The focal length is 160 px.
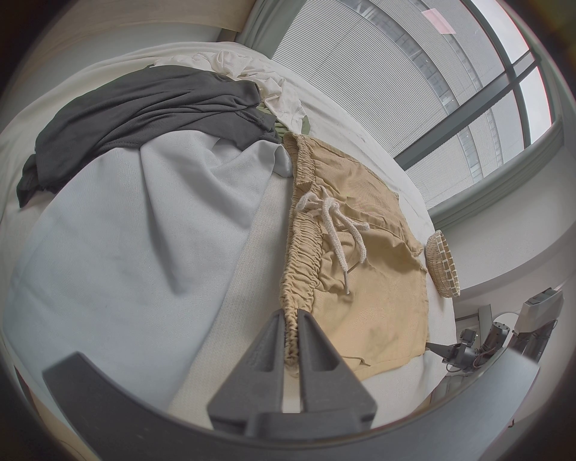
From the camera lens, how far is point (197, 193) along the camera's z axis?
11.8 centimetres

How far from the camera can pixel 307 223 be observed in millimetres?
137

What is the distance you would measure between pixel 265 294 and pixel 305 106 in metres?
0.520

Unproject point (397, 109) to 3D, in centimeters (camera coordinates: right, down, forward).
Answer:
(85.0, -92.9, 84.1)

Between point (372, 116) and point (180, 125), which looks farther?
point (372, 116)

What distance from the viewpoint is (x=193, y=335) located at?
86 millimetres

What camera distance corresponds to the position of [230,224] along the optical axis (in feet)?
0.449

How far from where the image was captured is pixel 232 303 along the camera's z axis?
11.8cm

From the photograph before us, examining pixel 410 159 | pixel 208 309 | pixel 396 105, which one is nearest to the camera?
pixel 208 309

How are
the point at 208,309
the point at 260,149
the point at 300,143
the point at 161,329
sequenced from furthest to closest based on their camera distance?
the point at 300,143
the point at 260,149
the point at 208,309
the point at 161,329

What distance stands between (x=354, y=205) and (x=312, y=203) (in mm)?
103

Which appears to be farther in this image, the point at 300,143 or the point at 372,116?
the point at 372,116

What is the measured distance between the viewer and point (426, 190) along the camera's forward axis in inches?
47.89

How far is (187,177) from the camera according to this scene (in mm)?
112

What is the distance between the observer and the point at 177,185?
10.6 cm

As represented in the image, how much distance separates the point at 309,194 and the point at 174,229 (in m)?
0.121

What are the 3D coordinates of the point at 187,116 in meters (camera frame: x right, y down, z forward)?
(-0.097, -0.111, 0.113)

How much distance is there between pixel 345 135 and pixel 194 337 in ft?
1.961

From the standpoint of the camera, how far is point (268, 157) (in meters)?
0.182

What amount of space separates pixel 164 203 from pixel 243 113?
0.506 feet

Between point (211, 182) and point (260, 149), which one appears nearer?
point (211, 182)

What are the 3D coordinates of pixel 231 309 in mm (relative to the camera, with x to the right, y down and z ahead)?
(-45, 65, 115)

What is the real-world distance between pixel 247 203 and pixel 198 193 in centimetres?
4.8
